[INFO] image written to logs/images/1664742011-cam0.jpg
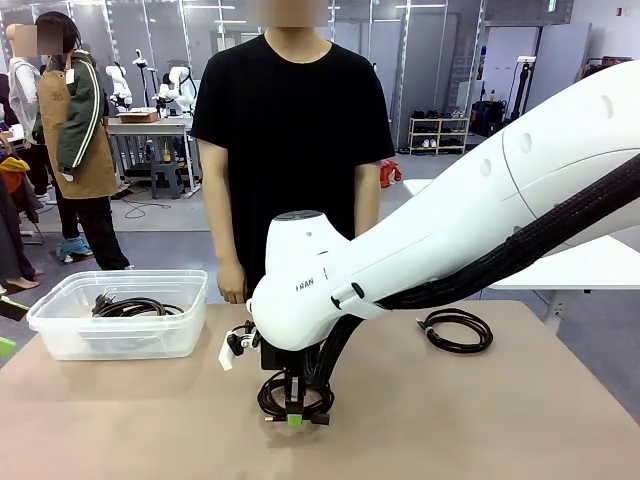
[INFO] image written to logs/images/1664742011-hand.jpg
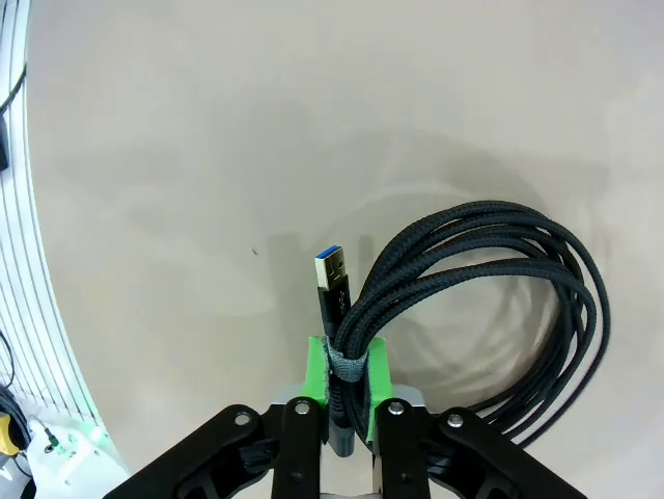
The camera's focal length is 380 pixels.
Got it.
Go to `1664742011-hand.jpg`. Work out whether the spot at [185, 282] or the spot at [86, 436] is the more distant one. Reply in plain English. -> The spot at [86, 436] is more distant.
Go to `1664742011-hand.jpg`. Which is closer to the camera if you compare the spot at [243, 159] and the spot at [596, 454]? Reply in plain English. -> The nearer one is the spot at [243, 159].
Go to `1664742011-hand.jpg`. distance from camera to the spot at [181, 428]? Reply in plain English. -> About 221 millimeters.
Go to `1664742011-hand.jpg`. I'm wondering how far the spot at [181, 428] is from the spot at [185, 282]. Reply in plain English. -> Somewhere around 113 millimeters.
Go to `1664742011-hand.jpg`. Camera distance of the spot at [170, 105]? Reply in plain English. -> Somewhere near 151 millimeters.
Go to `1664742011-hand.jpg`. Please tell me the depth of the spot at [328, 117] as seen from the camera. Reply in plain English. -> The depth is 149 millimeters.
